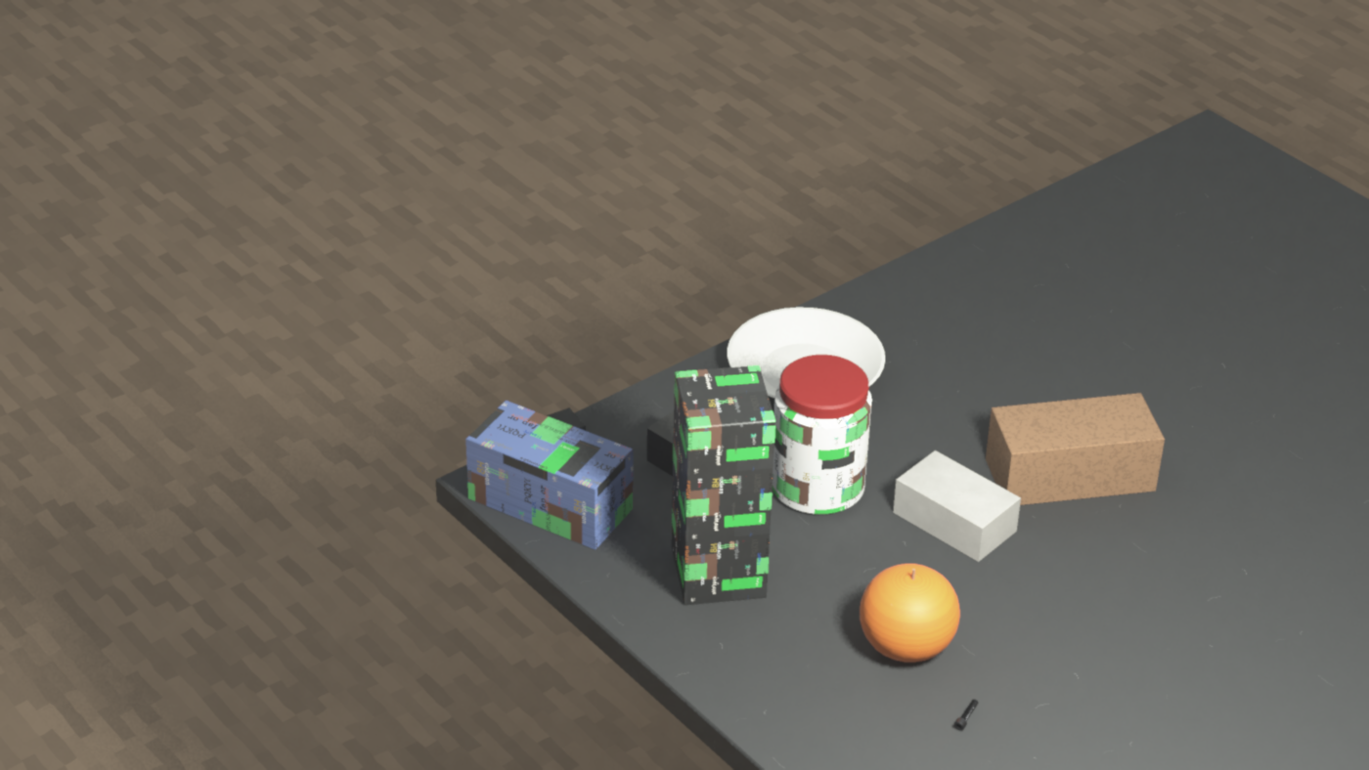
- Estimate the true distance between the box seen at [550, 474] and the point at [651, 464]. Tell me briefly.
- 0.5 ft
- Estimate the true distance between the jar seen at [821, 434] and the bolt seen at [966, 714]. Tell me briefly.
- 0.9 ft
- Estimate the true distance between the point at [1346, 490] and the point at [1129, 394]. Tell me briefly.
- 0.7 ft
- Estimate the true distance between the point at [580, 509] and the point at [815, 417]. Tell me briefly.
- 0.7 ft
- Estimate the true distance between the point at [882, 360] and the point at [539, 457]. Tell me briefly.
- 1.2 ft
